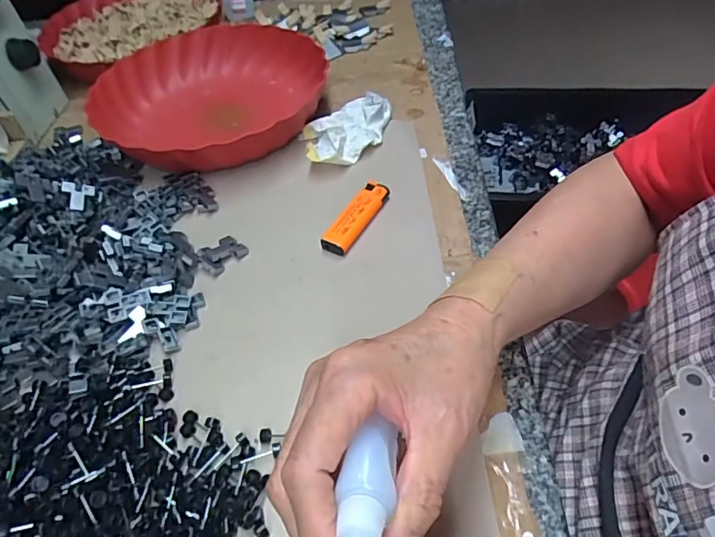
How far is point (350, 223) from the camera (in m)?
0.430
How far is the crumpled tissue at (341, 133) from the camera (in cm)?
51.1
